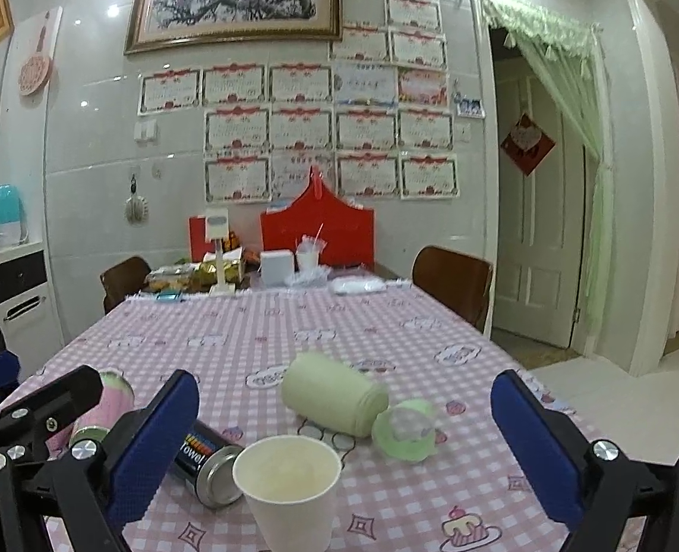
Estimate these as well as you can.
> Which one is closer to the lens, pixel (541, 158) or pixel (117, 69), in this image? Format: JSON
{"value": "pixel (117, 69)"}
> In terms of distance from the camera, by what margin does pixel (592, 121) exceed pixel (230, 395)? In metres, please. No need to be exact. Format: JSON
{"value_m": 1.1}
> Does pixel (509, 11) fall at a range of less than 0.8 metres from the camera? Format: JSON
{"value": false}
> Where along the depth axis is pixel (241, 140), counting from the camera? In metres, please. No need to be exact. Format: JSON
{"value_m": 1.4}
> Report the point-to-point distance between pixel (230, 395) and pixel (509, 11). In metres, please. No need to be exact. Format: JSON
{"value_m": 2.1}
